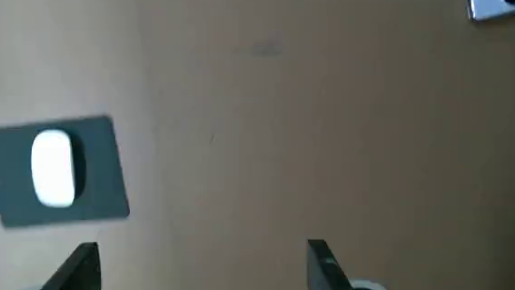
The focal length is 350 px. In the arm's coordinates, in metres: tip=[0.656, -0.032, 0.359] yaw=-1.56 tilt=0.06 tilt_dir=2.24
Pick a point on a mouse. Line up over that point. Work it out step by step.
Mouse: pixel (53, 165)
Where the gripper would land: (232, 119)
Gap right in the picture ≈ -0.261 m
Gap up in the picture ≈ -0.063 m
Picture right, in the arm's axes = (cos(yaw), sin(yaw)) = (cos(-1.56), sin(-1.56)) = (0.011, -1.000)
Picture up, in the arm's axes = (-sin(yaw), cos(yaw)) = (1.000, 0.011)
Move = gap right × picture right + gap up × picture up = -0.261 × (0.011, -1.000) + (-0.063) × (1.000, 0.011) = (-0.066, 0.260) m
Target = tip + move = (0.656, -0.032) + (-0.066, 0.260) = (0.590, 0.228) m
Distance to move = √((-0.066)² + 0.260²) = 0.268 m
Lined up already (within 0.02 m)? 0.268 ≥ 0.02, so no
